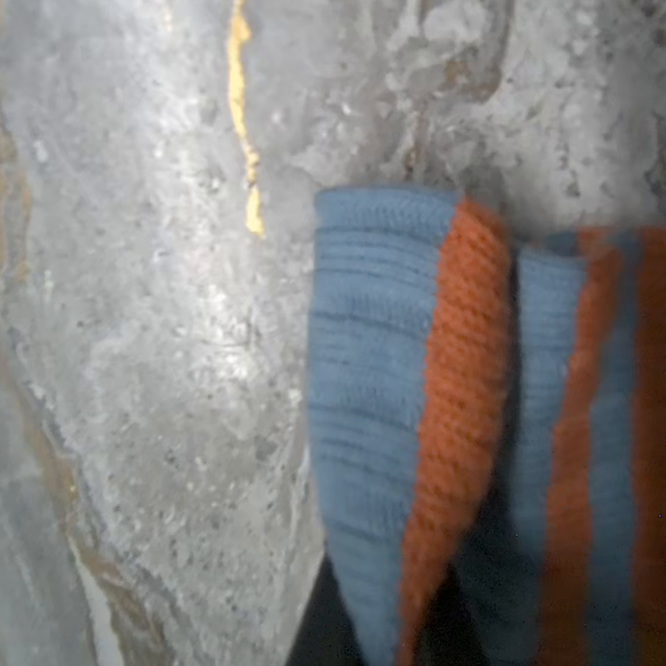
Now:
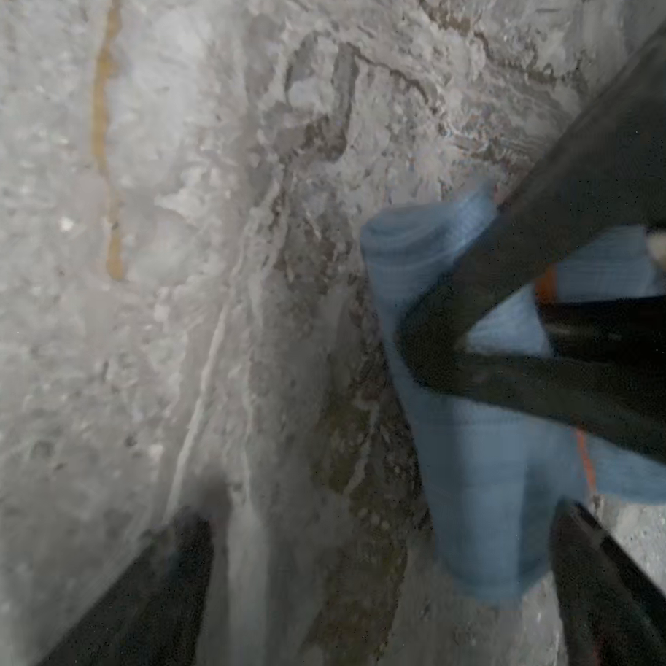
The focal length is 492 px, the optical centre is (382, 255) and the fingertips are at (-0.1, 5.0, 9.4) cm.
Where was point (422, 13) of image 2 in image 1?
out of view
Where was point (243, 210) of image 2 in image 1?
[371, 166]
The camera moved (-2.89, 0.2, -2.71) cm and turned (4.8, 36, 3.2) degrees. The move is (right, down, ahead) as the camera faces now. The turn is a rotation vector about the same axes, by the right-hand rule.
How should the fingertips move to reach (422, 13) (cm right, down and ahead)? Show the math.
In image 1: out of view, so can't triangulate
Depth ≈ 12.2 cm
Right of the camera ≈ 1.0 cm
Down from the camera ≈ -5.6 cm
From the fingertips = (right, down, depth) − fingertips = (1.0, -5.6, 12.2) − (-0.1, 5.0, 9.4) = (1.1, -10.6, 2.8) cm
Between the fingers? no
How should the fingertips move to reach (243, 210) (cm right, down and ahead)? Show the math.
In image 1: (371, 166)
Lens distortion: small
Corrected for the turn = (371, 166) rotated by (-4.8, -36, -3.2) degrees = (5, 203)
Disparity in x = 5 − 243 = -238 px
Pixels from centre = 5 − 382 = -377 px
Depth = (focal length × move right − pixels from centre × move ahead) ÷ disparity = (492 × (-2.89) − (-377) × (-2.71)) ÷ (-238) = (-1421.88 − 1021.67) ÷ (-238) = -2443.55 ÷ (-238) = 10.3 cm
Right of the camera = (x − centre x) × depth ÷ focal length = (243 − 382) × 10.3 ÷ 492 = -2.9 cm
Down from the camera = (y − centre y) × depth ÷ focal length = (210 − 255) × 10.3 ÷ 492 = -0.9 cm
From the fingertips = (right, down, depth) − fingertips = (-2.9, -0.9, 10.3) − (-0.1, 5.0, 9.4) = (-2.8, -5.9, 0.9) cm
Between the fingers? no
